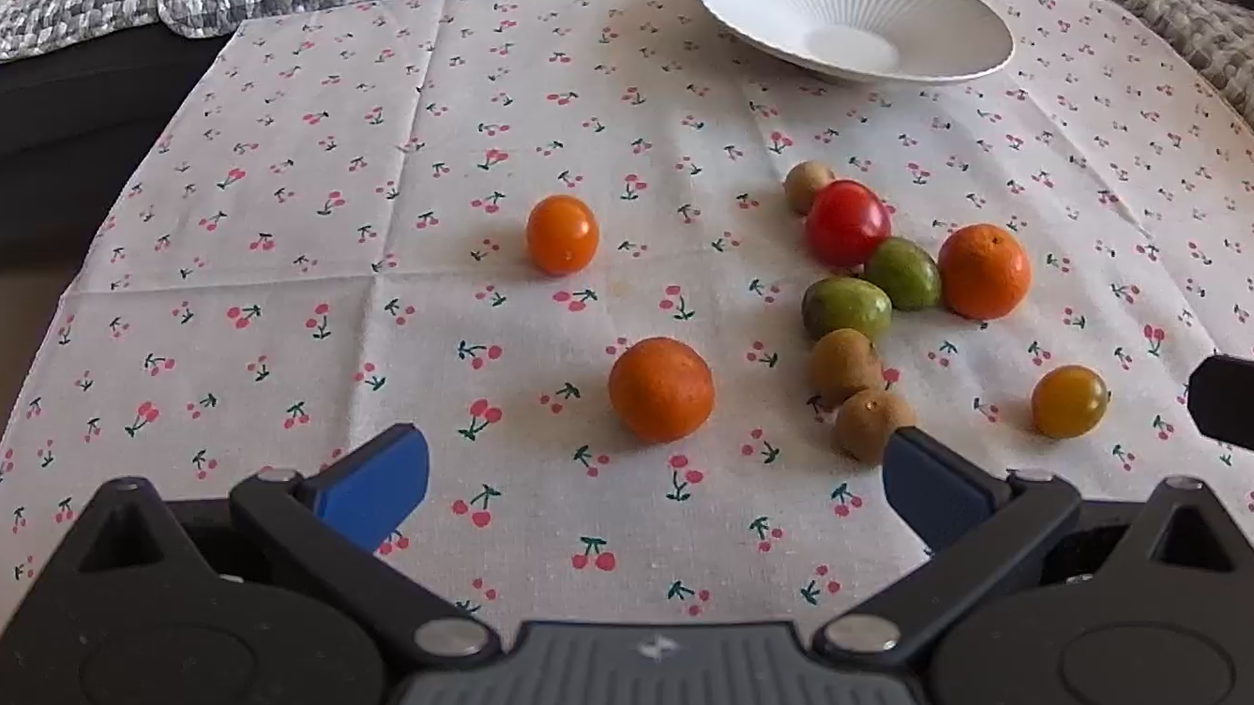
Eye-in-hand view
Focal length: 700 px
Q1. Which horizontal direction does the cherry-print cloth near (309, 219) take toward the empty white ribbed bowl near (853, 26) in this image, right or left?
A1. right

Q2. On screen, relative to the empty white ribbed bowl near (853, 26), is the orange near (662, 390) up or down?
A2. down

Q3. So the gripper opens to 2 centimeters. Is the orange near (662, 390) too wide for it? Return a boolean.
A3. true

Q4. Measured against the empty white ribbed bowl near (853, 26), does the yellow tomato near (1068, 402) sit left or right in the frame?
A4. right

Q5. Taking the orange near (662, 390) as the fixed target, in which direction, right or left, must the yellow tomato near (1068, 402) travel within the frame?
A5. left

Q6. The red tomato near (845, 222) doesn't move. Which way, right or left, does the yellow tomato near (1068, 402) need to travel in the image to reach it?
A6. left

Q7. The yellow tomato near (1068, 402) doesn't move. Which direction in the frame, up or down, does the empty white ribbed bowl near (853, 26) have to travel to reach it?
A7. down

